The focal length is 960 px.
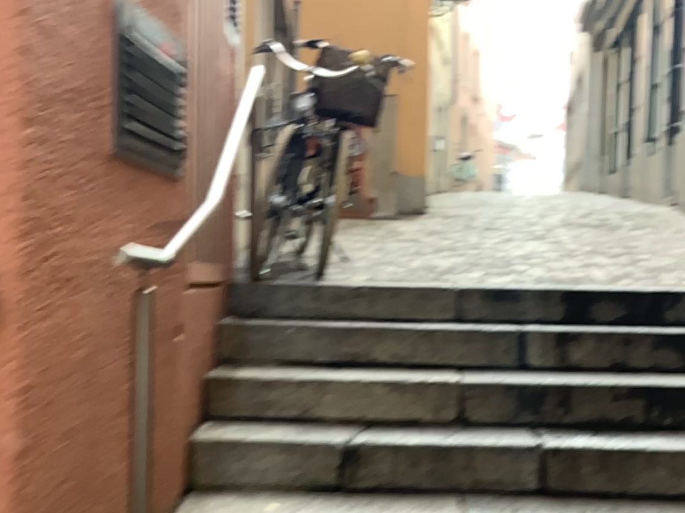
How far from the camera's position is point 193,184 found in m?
3.20

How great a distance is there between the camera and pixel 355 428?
10.6 ft

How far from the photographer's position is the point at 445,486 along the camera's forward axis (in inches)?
116

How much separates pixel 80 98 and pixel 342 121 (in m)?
2.62

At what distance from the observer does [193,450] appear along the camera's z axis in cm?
315

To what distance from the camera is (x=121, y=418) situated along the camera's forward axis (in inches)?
92.2

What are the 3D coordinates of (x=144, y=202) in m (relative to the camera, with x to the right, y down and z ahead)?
(-0.51, -0.14, 2.54)

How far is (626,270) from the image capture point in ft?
15.2

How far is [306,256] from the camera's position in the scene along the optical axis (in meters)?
4.49

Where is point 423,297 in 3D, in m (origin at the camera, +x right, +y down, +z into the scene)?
(0.33, 0.17, 3.92)

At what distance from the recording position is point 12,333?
1856 mm

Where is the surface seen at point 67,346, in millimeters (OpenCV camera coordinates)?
(-581, 192, 2069)

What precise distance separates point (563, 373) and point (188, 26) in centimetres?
177

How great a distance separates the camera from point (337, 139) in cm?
467

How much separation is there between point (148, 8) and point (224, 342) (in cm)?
154
